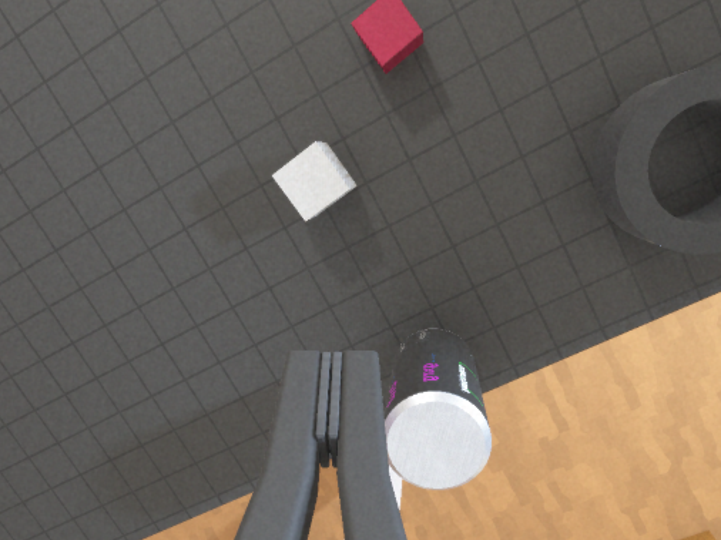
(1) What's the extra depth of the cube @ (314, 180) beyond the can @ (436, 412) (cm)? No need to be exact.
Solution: 6
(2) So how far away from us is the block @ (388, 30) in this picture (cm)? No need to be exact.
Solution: 34
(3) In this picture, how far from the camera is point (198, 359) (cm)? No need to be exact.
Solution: 44
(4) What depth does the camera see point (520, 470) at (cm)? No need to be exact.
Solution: 118
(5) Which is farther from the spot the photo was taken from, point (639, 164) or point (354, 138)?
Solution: point (354, 138)
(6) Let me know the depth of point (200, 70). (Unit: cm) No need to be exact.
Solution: 39
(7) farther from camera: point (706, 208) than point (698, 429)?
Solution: no
